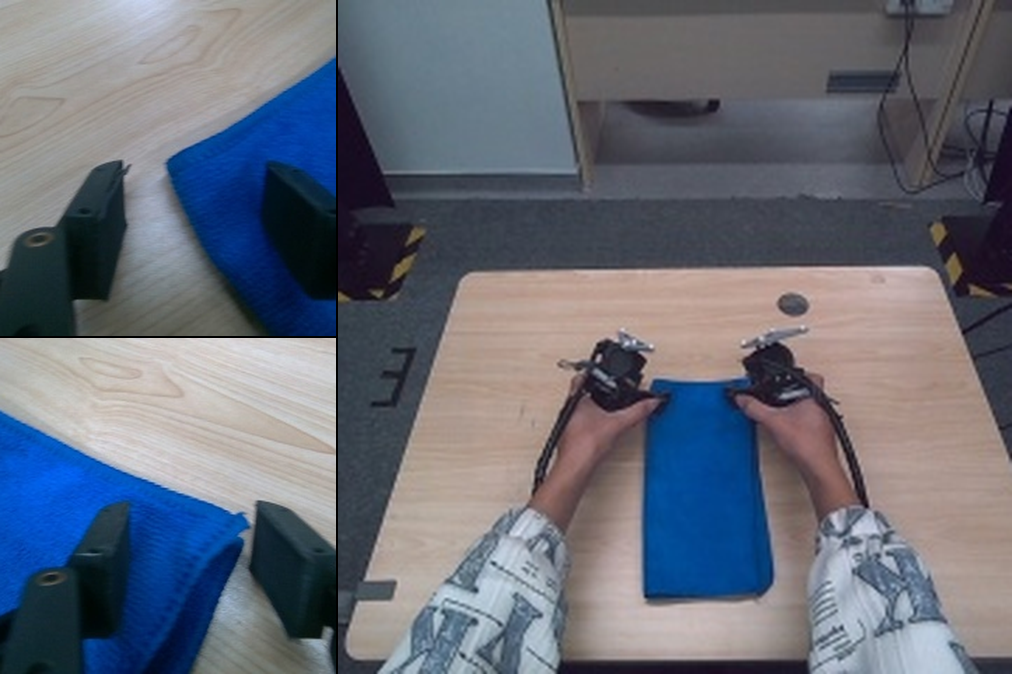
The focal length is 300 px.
As for the spot at (151,200) and the spot at (101,217), the farther away is the spot at (151,200).
As the crow flies, the spot at (42,91) to the spot at (220,101) is 7.6 cm.
The camera sees the spot at (220,101) at a depth of 13.1 cm.
Looking through the camera, the spot at (164,210) is about 11.1 cm away.
The camera depth at the spot at (286,115) is 11.1 cm.
